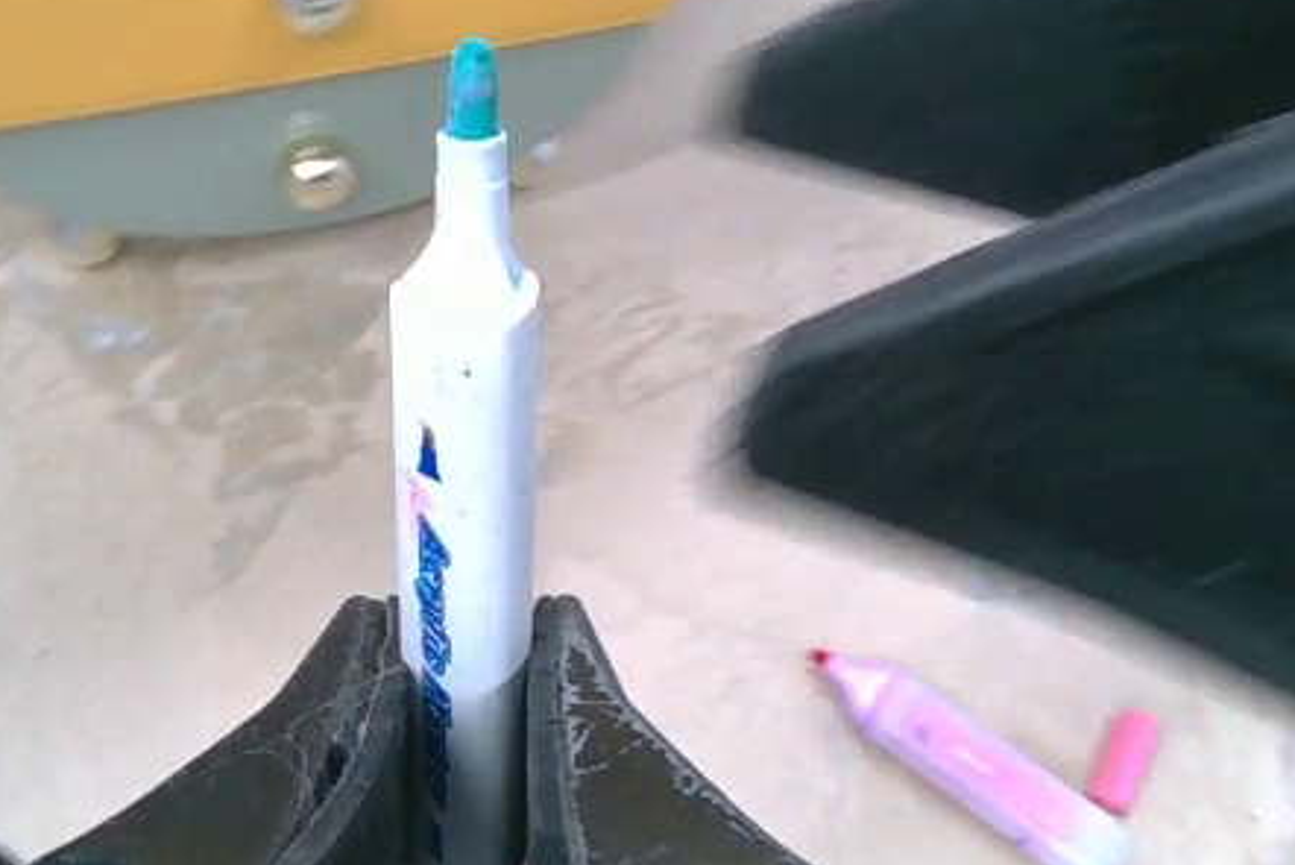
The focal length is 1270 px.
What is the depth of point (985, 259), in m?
0.087
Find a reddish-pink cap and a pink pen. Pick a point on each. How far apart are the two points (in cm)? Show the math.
Reddish-pink cap: at (1123, 755), depth ~ 37.7 cm
Pink pen: at (968, 760), depth ~ 36.7 cm
Gap across the image ~ 5.1 cm
Depth gap = 37.7 - 36.7 = 1.0 cm
Total distance = sqrt(gap across the image**2 + depth gap**2) = sqrt(5.1**2 + 1.0**2) = 5.2 cm
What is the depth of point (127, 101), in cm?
33.8
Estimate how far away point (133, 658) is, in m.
0.369
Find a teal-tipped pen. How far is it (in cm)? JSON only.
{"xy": [467, 432], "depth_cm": 10.3}
